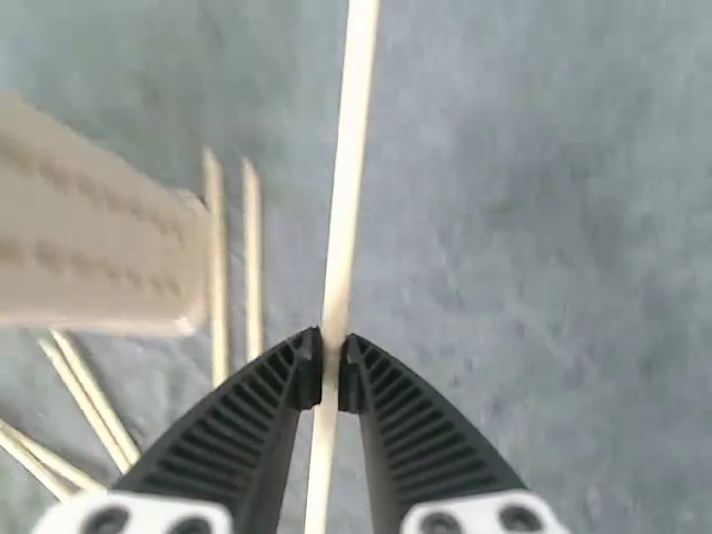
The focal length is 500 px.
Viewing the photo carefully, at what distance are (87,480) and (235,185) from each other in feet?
0.560

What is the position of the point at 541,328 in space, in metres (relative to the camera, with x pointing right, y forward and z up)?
(0.082, 0.239, -0.029)

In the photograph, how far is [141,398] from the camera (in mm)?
261

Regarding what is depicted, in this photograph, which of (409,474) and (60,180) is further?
(60,180)

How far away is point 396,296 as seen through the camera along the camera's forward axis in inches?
9.82

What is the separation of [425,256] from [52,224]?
0.157m

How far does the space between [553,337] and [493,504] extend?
0.176 meters

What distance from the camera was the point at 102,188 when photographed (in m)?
0.188

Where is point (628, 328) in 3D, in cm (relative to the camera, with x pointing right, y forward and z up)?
(12.0, 23.3, -2.8)

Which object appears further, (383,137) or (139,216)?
(383,137)

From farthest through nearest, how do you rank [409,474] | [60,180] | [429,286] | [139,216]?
[429,286] → [139,216] → [60,180] → [409,474]

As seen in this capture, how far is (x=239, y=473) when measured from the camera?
3.30 inches

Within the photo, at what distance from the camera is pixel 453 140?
0.253 m

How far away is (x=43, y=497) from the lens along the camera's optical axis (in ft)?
0.858

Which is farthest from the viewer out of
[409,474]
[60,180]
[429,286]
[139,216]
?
[429,286]

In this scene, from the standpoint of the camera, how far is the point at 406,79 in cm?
25.9

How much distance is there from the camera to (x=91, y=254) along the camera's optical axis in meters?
0.182

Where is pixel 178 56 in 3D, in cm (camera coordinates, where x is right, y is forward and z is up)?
(-10.5, 27.9, 11.7)

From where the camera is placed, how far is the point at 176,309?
243 mm

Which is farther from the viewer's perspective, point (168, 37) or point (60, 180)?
point (168, 37)

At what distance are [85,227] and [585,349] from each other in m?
0.216

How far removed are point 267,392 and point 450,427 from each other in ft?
0.123
